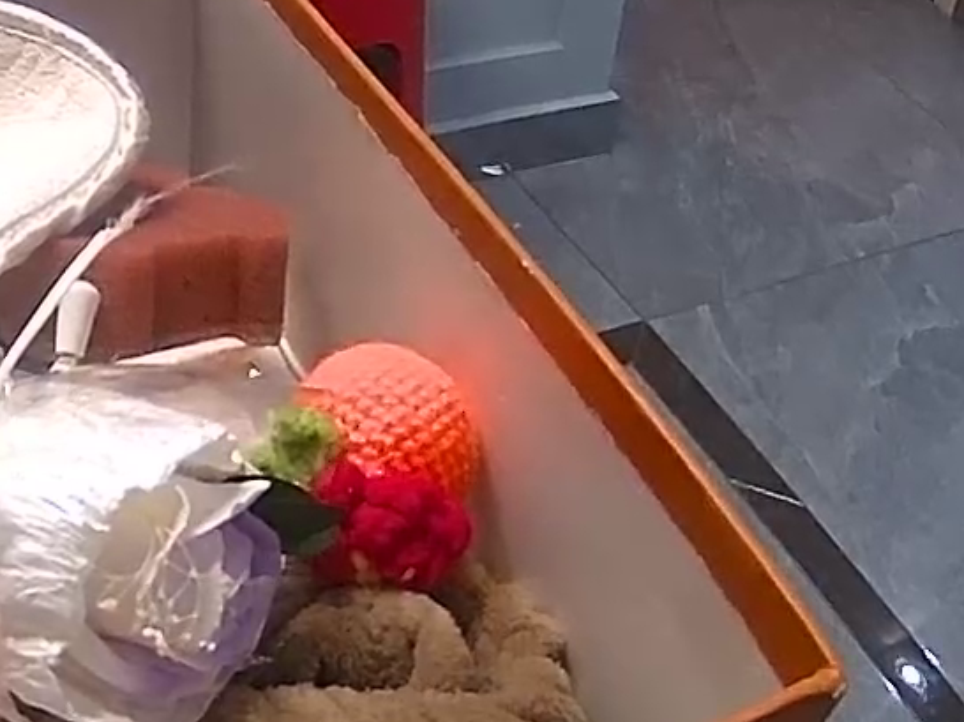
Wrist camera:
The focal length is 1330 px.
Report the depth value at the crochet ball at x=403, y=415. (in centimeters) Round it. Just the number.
26
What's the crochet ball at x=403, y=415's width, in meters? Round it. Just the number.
0.04
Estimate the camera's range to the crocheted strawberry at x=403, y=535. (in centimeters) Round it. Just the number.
25
